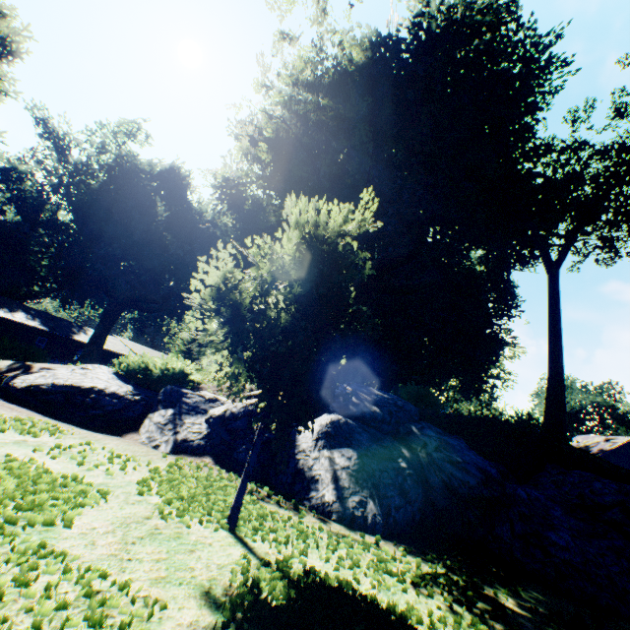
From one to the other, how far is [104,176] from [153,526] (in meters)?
38.1

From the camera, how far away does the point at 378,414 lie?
844 cm

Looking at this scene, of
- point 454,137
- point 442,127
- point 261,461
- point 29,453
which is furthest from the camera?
point 454,137

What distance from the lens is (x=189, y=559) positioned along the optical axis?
3207 millimetres

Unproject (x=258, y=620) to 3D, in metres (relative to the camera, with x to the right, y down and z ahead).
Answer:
(-0.46, 2.50, 2.57)

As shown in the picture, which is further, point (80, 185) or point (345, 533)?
point (80, 185)

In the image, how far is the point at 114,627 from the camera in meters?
2.14

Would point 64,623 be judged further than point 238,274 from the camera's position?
No

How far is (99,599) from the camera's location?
2.28 metres

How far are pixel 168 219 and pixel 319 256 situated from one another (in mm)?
32504

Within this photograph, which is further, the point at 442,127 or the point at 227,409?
the point at 442,127

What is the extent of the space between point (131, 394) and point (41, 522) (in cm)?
619

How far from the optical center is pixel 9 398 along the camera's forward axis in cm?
819

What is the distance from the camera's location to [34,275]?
1288 inches

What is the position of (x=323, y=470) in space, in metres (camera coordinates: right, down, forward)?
(0.18, 3.25, 6.59)

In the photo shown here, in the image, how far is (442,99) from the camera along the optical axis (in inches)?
689

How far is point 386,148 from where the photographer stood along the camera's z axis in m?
19.0

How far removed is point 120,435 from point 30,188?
120 feet

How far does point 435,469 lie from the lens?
709 cm

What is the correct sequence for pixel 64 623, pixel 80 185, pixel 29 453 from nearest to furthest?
1. pixel 64 623
2. pixel 29 453
3. pixel 80 185

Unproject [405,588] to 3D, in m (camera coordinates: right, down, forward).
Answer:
(1.09, 3.31, 3.82)

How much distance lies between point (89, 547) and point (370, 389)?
865 cm

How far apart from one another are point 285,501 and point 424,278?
25.1 metres
